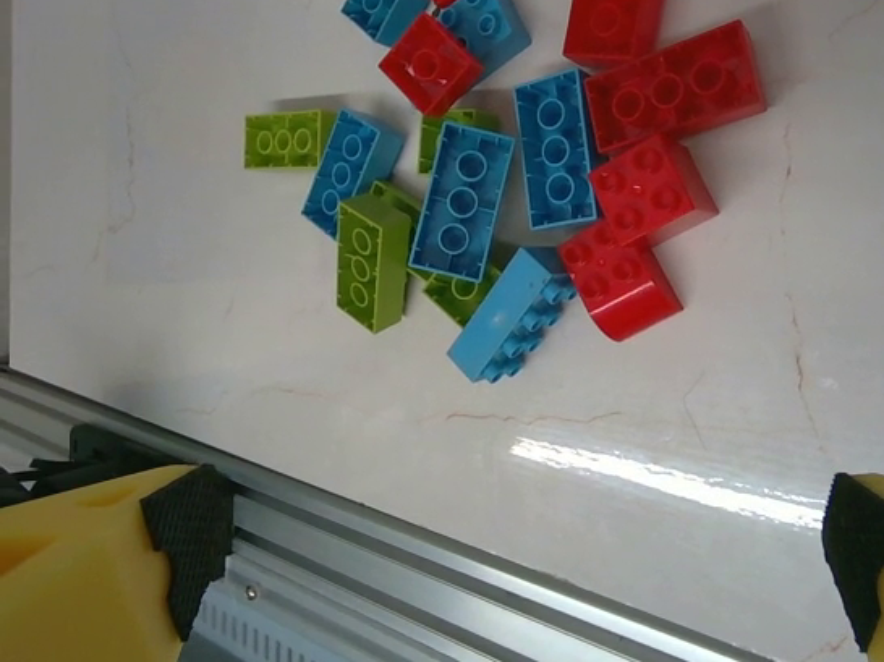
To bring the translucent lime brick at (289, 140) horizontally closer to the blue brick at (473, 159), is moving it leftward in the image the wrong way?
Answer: Yes.
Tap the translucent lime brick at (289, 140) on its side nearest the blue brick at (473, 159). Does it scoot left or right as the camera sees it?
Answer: Left.
